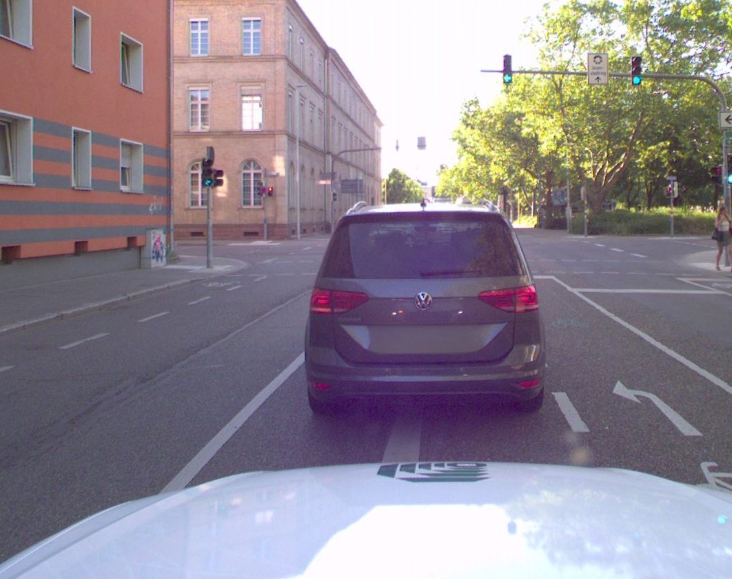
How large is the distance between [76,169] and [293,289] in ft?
20.9

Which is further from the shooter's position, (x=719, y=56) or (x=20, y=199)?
(x=719, y=56)

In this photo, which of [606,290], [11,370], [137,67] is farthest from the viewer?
[137,67]

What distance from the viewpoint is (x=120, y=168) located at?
17614mm

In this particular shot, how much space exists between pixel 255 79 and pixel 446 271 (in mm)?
34994

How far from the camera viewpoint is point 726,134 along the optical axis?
17.5m

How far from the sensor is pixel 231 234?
38.0 metres

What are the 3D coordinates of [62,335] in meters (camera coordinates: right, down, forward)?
(-4.09, 0.56, 9.64)

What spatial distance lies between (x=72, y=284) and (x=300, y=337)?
26.9 ft

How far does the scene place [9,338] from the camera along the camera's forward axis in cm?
944

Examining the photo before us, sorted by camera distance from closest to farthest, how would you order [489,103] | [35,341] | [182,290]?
1. [35,341]
2. [182,290]
3. [489,103]

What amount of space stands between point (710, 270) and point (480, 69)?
842cm

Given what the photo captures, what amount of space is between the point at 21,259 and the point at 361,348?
11746 mm

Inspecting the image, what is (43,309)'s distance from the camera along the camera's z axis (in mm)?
11367

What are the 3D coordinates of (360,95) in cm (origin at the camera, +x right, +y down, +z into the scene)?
(-37, -1937, 6606)

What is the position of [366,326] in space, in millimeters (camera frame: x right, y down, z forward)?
(17, 232, 4631)

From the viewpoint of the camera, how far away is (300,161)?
1612 inches

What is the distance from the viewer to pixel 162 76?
19.9 meters

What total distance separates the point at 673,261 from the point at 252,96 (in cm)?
2544

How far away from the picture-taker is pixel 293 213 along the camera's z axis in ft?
129

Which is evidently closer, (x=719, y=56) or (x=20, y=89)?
(x=20, y=89)

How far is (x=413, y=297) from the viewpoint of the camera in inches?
177

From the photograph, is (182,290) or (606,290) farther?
(182,290)
